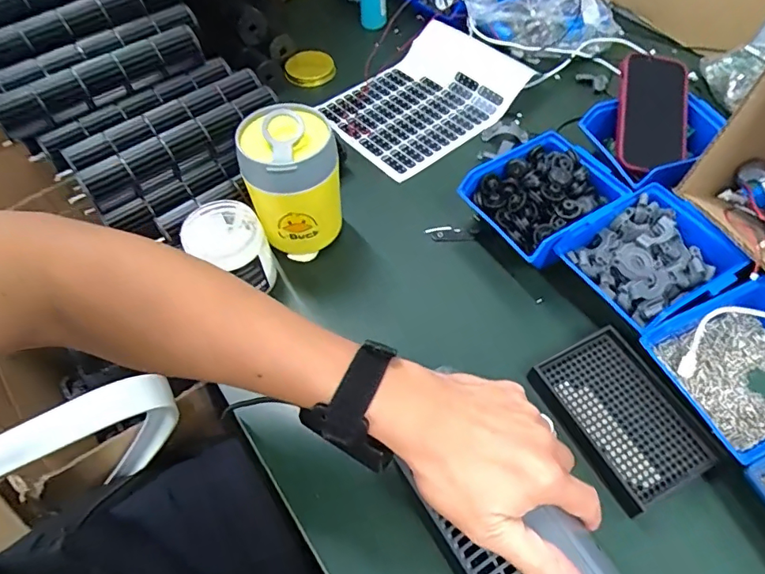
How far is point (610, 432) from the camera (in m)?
0.415
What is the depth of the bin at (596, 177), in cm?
52.7
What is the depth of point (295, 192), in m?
0.464
